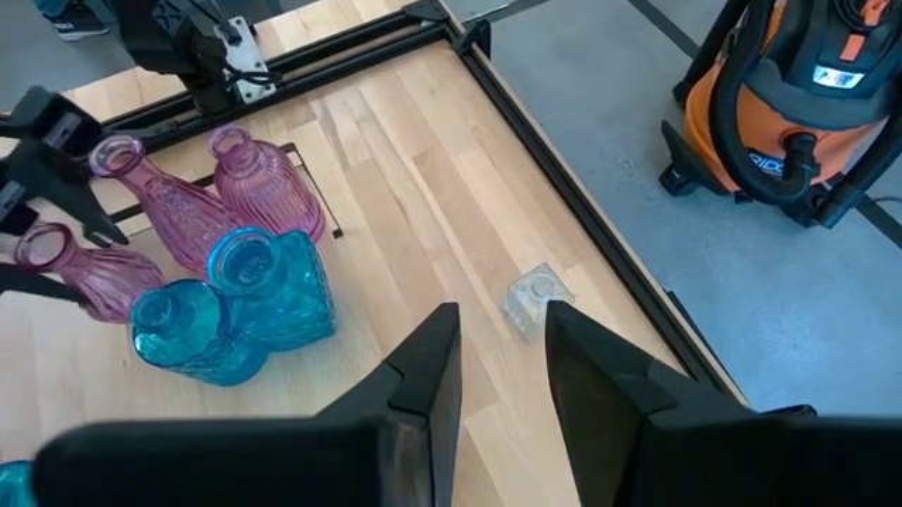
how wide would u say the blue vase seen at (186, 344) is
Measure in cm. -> 6 cm
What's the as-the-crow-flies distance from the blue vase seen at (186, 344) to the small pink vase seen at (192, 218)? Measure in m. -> 0.11 m
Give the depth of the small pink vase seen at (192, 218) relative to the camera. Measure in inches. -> 14 in
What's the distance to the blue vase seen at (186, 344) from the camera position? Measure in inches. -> 12 in
